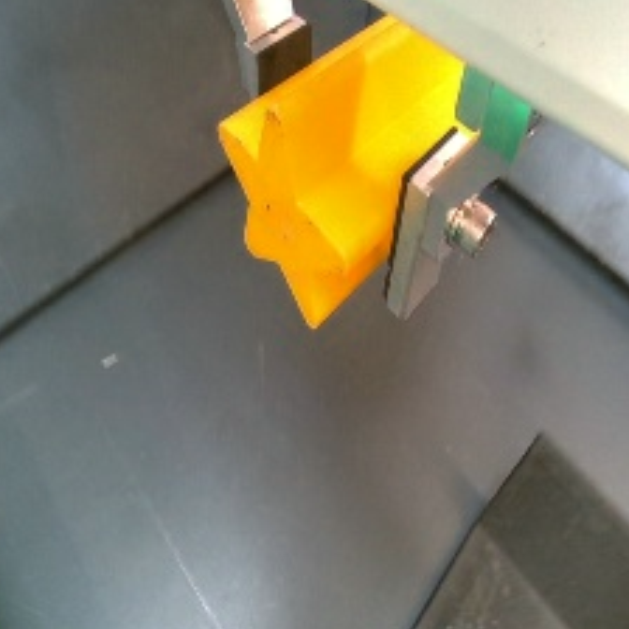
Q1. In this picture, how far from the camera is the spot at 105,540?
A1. 18.7 centimetres

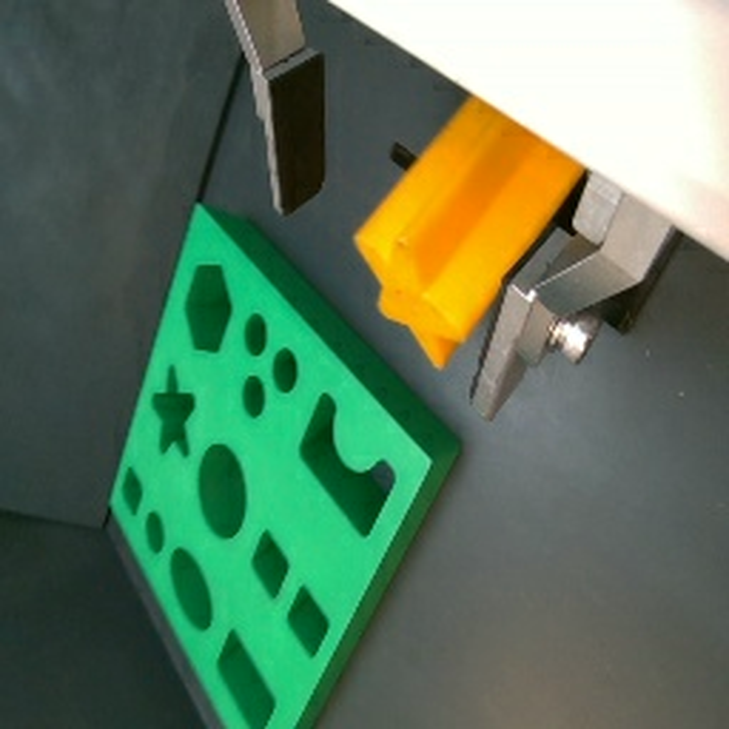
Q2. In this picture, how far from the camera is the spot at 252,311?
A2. 30.6 centimetres

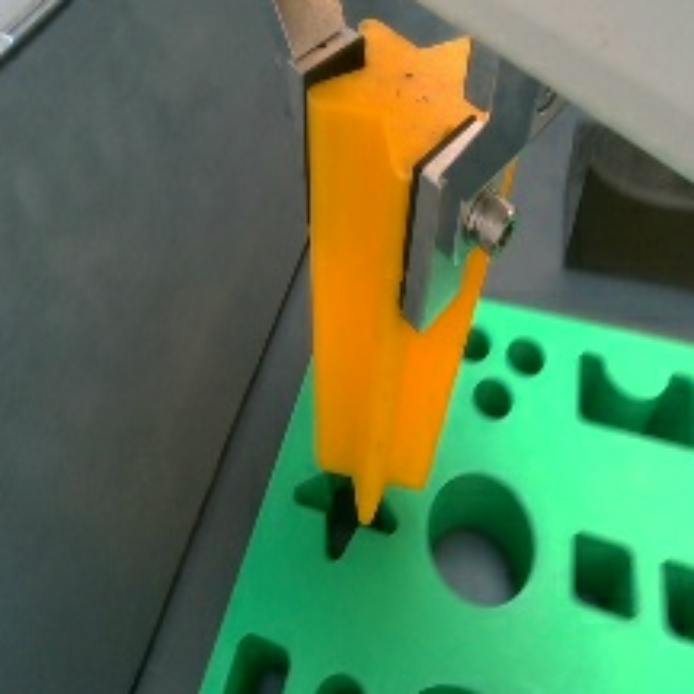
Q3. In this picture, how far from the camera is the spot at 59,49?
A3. 31.5 centimetres

